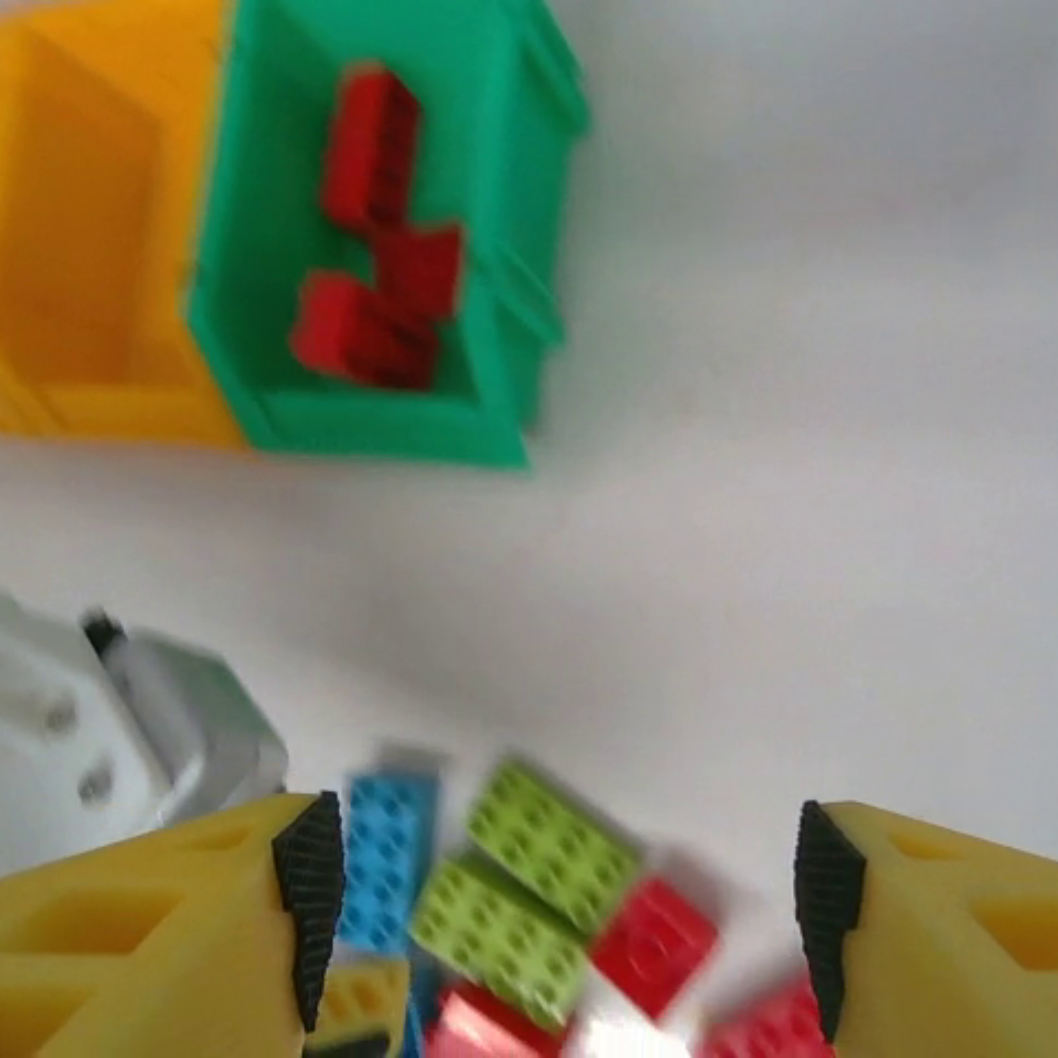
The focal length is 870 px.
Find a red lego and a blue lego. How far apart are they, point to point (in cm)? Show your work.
Red lego: pixel (657, 942), depth: about 28.2 cm
Blue lego: pixel (393, 803), depth: about 32.5 cm
Difference in the image plane: about 10.0 cm
Depth difference = 32.5 - 28.2 = 4.3 cm
Distance = sqrt(difference in the image plane^2 + depth difference^2) = sqrt(10.0^2 + 4.3^2) = 10.9 cm
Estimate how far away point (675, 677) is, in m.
0.313
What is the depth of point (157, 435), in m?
0.371
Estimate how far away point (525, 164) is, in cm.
30.3
